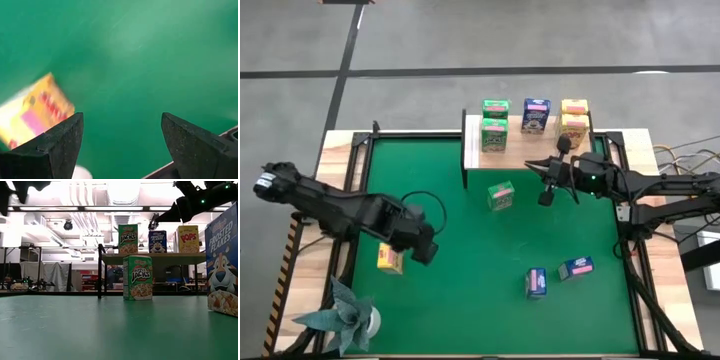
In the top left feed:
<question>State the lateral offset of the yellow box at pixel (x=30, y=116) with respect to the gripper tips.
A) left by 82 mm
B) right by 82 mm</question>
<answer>A</answer>
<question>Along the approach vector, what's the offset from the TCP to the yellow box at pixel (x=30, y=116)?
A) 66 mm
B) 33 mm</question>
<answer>B</answer>
